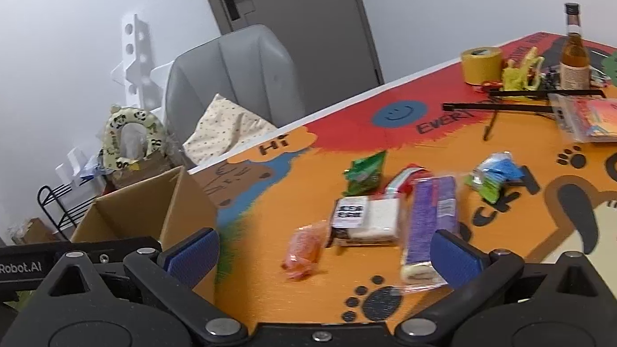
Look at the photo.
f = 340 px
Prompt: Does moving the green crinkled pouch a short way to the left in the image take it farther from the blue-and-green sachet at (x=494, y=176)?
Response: yes

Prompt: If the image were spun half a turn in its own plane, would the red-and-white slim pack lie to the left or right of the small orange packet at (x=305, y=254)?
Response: left

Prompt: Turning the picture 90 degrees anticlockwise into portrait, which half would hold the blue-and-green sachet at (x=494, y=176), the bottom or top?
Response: top

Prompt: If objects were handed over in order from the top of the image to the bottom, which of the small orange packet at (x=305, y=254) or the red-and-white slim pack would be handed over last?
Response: the small orange packet

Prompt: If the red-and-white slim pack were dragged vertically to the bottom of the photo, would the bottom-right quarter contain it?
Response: yes

